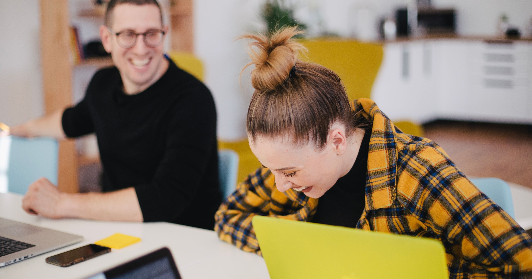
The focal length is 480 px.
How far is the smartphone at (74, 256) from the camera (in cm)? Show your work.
Edges: (51, 263), (106, 246)
True span across the view ≈ 12.9 cm
Span in the image = sqrt((106 - 51)^2 + (263 - 246)^2) = 58 px
Depth = focal length * true span / span in the image = 480 * 12.9 / 58 = 106.8 cm
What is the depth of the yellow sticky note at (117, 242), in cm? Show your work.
Edges: (94, 243), (140, 239)
True span across the view ≈ 11.4 cm
Span in the image = sqrt((140 - 94)^2 + (243 - 239)^2) = 46 px
Depth = focal length * true span / span in the image = 480 * 11.4 / 46 = 119.0 cm
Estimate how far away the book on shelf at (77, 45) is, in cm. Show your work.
Edges: (74, 26), (78, 64)
True span across the view ≈ 23.4 cm
Span in the image = sqrt((78 - 74)^2 + (64 - 26)^2) = 38 px
Depth = focal length * true span / span in the image = 480 * 23.4 / 38 = 295.6 cm
